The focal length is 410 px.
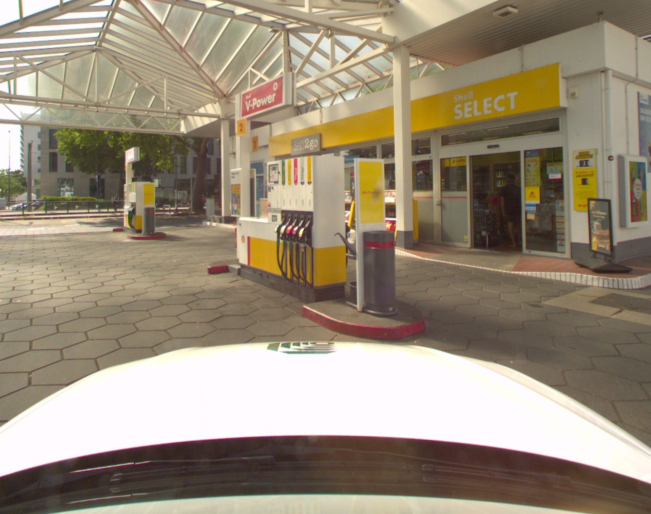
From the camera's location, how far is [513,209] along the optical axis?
32.8ft

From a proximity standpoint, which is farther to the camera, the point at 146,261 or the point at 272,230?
the point at 146,261

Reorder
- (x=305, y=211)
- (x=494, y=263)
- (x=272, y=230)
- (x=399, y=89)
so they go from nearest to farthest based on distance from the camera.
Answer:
1. (x=305, y=211)
2. (x=272, y=230)
3. (x=494, y=263)
4. (x=399, y=89)

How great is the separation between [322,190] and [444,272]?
3.57 metres

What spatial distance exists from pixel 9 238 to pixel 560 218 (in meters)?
17.3

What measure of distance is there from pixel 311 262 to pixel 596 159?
5.67 metres

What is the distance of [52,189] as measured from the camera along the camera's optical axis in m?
65.8

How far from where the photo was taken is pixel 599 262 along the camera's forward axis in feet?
23.7

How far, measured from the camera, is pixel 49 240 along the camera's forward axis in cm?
1342

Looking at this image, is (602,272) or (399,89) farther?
(399,89)

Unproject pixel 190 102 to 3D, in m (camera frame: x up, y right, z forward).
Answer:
(7.55, -6.73, 19.14)

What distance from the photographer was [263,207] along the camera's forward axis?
7043mm

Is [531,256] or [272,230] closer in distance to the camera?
[272,230]

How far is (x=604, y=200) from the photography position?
769 cm

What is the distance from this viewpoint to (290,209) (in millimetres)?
5829

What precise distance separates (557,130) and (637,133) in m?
1.74

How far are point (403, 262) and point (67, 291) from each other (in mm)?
6314

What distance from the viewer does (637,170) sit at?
26.5 ft

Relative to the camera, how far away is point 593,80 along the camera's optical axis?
7343 mm

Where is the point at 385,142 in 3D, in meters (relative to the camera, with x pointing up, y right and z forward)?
(3.21, 1.69, 11.52)

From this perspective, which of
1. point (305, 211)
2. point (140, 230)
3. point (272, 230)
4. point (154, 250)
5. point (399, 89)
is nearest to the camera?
point (305, 211)

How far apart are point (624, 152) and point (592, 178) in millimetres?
1137

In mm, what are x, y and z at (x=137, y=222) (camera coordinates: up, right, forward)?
(1213, -6730, 14236)
